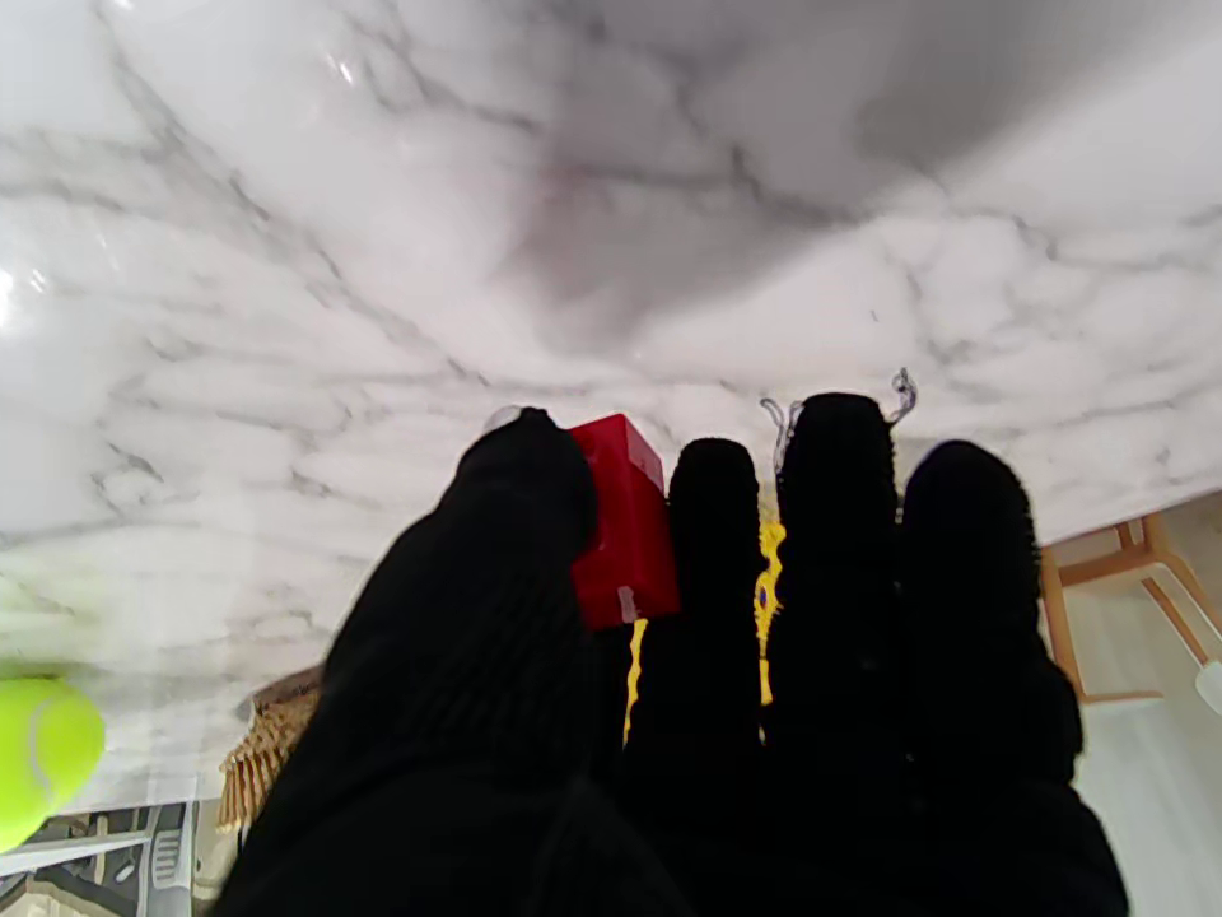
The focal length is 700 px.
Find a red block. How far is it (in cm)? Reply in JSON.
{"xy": [624, 575], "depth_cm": 11.3}
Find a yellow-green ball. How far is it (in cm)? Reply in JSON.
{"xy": [13, 740], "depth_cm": 29.0}
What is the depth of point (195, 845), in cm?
143.4
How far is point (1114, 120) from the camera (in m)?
0.13
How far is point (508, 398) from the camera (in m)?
0.18
